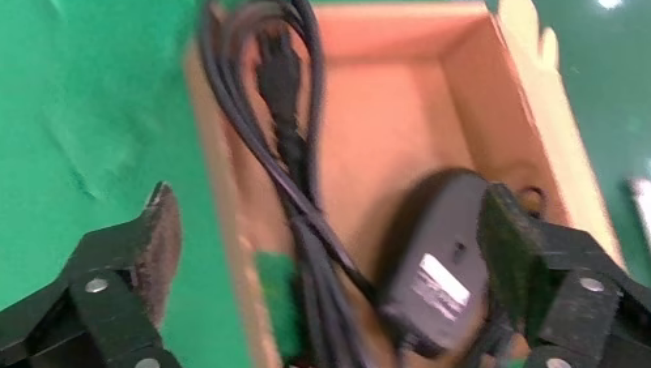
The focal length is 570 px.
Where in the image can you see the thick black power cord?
(289, 144)

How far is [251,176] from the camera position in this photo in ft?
0.98

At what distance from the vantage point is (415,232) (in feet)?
1.02

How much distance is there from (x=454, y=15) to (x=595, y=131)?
1248mm

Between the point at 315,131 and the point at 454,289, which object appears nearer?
the point at 315,131

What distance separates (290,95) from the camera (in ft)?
0.85

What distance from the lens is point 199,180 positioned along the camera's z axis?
286mm

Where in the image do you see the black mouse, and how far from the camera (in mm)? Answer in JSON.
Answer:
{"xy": [433, 273], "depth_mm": 307}

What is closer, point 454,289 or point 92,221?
point 92,221

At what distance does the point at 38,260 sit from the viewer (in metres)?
0.24

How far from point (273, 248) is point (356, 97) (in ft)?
0.35

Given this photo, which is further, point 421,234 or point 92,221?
point 421,234

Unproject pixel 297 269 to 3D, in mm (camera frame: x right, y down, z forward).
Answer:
(-14, 40, 272)

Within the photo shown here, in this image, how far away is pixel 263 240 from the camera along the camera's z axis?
29.2 centimetres

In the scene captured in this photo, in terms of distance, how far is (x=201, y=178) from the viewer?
28.6 cm

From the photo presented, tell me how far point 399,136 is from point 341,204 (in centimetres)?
6.2

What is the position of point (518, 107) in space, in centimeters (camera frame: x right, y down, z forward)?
(11.2, -4.5, 33.8)

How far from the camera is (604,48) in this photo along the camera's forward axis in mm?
1501

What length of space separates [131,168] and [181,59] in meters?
0.07
